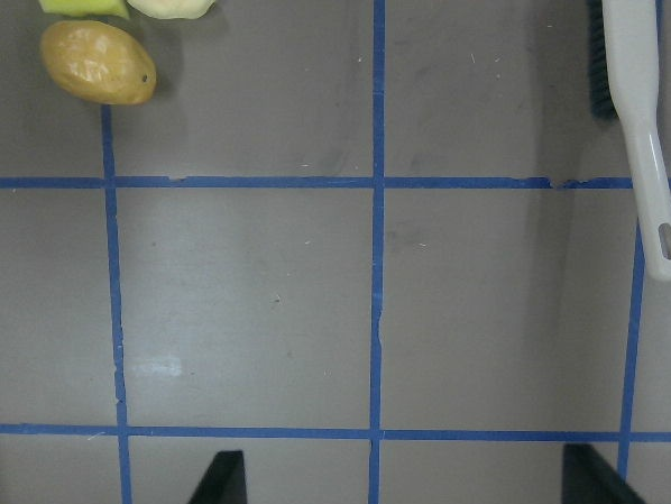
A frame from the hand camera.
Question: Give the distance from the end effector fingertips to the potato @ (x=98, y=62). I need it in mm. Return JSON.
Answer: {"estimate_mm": 393}

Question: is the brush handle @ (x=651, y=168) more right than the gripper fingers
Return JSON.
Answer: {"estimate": true}

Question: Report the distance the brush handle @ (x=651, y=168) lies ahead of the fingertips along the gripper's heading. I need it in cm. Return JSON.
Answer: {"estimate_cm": 24.8}

